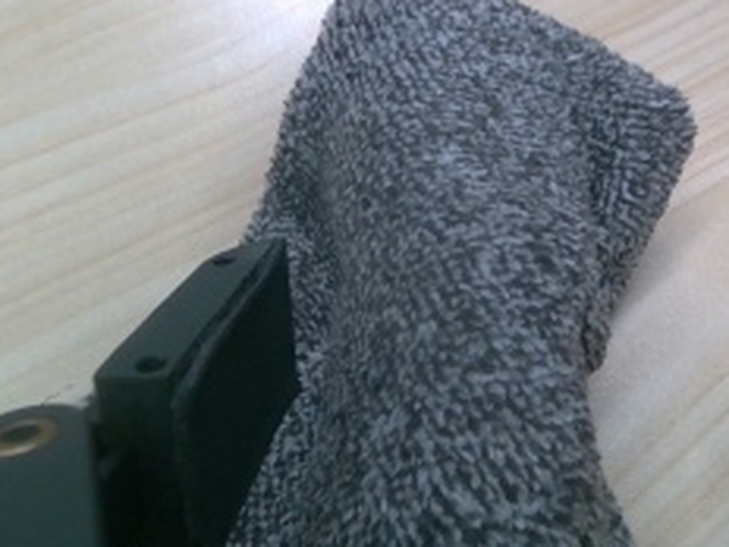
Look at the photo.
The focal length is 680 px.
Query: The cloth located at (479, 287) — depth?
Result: 3.7 in
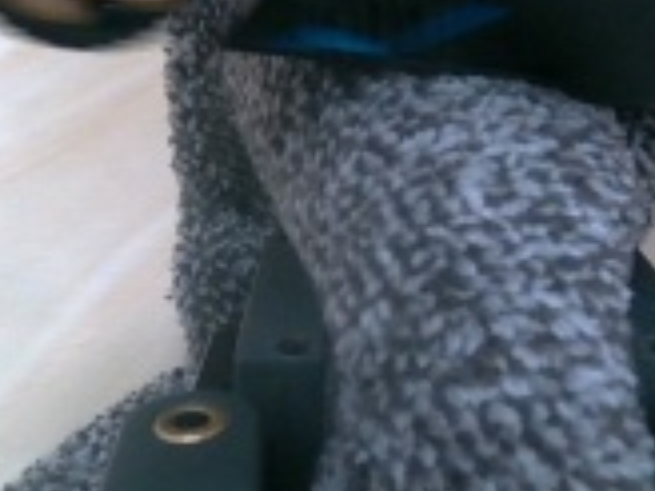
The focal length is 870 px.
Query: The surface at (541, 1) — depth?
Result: 2.7 in
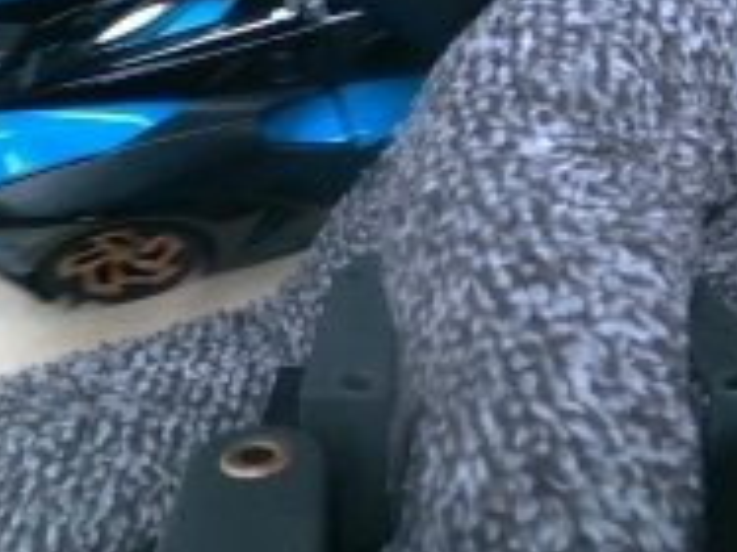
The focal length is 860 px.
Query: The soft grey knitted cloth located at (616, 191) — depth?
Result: 2.8 in
